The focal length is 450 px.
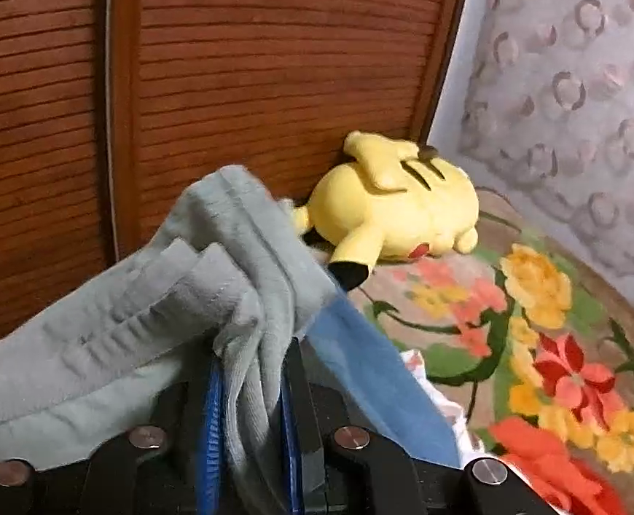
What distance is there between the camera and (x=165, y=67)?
56.9 cm

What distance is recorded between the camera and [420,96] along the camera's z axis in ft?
3.306

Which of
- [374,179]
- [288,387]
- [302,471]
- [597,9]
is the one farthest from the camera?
[597,9]

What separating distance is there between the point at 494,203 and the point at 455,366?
1.961ft

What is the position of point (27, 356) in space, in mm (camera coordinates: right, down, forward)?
(-102, 37, 140)

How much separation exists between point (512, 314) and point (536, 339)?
0.070 metres

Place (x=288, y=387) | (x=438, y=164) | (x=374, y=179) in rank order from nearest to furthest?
(x=288, y=387)
(x=374, y=179)
(x=438, y=164)

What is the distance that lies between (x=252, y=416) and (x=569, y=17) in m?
1.943

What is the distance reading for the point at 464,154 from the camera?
204.6 cm

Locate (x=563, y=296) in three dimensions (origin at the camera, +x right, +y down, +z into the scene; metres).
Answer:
(0.563, 0.088, 0.944)

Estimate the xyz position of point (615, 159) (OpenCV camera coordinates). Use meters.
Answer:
(1.173, -0.359, 1.497)

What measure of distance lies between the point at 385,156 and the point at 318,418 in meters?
0.785

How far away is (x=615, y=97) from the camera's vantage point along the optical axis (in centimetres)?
141.8

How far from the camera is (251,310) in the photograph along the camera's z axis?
0.112 meters

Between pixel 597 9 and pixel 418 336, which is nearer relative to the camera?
pixel 418 336

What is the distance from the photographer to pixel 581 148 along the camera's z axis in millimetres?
1599

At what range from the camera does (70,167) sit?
0.570 metres

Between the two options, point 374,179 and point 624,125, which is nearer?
point 374,179

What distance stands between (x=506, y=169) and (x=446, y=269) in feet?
4.061

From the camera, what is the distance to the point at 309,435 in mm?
82

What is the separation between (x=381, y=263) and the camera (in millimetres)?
829

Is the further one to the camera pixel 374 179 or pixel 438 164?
pixel 438 164

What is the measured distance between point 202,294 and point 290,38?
0.664 meters
